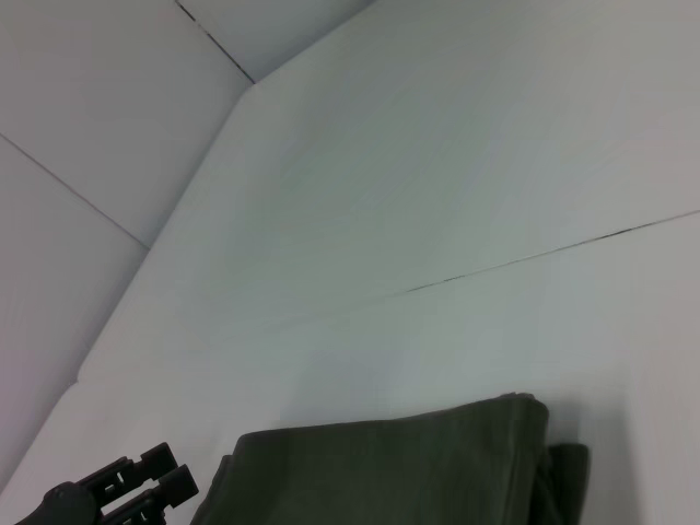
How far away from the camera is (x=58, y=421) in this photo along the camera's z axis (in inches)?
30.72

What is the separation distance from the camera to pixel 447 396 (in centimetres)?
37.9

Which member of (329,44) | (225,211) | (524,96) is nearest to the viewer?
(524,96)

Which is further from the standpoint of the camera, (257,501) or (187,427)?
(187,427)

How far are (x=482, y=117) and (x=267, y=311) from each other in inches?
9.89

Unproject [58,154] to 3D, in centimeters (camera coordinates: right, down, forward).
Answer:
(-40.1, -14.8, 90.0)

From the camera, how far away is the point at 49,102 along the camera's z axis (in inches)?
35.49

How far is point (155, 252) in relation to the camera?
0.939 m

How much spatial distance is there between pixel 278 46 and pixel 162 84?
7.63 inches

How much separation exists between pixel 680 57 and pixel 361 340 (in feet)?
0.919

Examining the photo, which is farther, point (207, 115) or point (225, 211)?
point (207, 115)

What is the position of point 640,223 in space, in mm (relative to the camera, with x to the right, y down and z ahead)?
(155, -23, 365)

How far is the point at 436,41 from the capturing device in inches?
28.38

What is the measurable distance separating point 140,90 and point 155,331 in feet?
1.427

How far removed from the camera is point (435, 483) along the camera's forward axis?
30.9cm

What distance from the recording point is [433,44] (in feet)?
2.367

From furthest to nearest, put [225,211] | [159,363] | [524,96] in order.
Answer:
[225,211] > [159,363] > [524,96]

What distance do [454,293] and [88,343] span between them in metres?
0.624

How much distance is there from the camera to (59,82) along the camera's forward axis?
0.916m

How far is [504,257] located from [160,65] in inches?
31.21

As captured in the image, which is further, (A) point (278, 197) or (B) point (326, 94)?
(B) point (326, 94)

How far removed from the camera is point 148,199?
38.89 inches

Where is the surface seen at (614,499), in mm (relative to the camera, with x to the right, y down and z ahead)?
(107, 98, 278)
